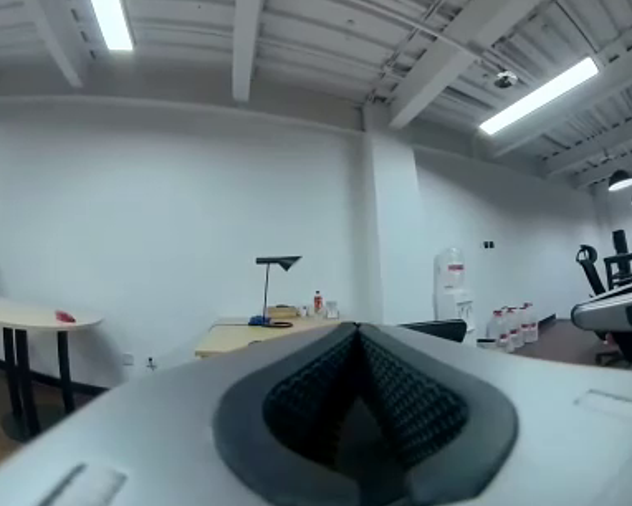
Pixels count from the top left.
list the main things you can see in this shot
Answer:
I can see a round table, a desk with a black lamp, a water dispenser, large water bottles on the floor, ceiling lights and part of a dark and white gripper.
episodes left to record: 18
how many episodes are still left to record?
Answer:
18 episodes
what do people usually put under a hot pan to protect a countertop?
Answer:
A trivet or heat-proof mat
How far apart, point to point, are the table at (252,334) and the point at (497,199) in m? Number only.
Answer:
3.69
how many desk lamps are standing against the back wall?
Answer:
There is one desk lamp.
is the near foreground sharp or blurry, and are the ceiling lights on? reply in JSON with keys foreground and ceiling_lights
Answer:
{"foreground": "blurry", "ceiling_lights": "on"}
